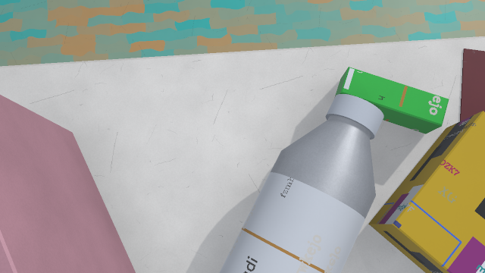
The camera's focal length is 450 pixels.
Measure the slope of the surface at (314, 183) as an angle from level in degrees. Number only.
14
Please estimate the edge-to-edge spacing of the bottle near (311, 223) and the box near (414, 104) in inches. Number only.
0.2
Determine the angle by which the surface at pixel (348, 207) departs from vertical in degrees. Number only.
61
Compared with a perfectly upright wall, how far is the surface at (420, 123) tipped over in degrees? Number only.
0
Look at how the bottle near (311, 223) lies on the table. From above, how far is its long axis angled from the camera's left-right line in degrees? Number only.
63
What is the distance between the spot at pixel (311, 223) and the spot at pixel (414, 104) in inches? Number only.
4.0
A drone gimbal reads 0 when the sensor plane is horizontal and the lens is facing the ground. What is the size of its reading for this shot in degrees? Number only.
11
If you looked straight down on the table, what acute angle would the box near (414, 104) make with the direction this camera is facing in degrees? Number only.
69
